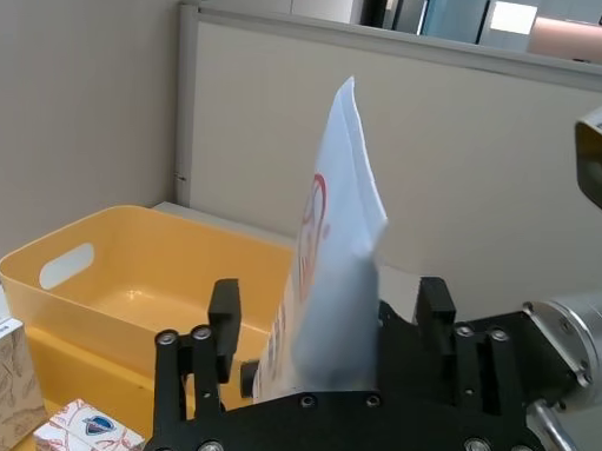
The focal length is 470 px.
Which of these two is further from the camera: pixel (x=133, y=297), pixel (x=92, y=415)? Reply in plain English. Farther: pixel (x=133, y=297)
Would pixel (x=461, y=138) be more than 100 centimetres from the camera in this shot? (Y/N) N
How far away does pixel (x=242, y=345) sit from the point where this was shot? No need to be exact. Reply in plain English. Roughly 53 centimetres.
